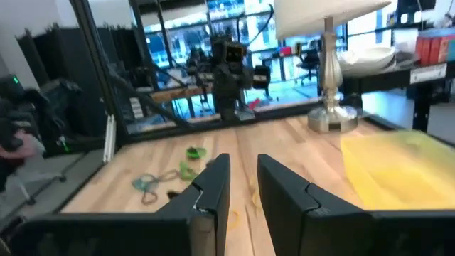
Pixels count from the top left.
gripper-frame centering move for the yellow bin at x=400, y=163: right: 29.3 centimetres / down: 14.3 centimetres
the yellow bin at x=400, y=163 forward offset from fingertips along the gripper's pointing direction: 25.5 centimetres
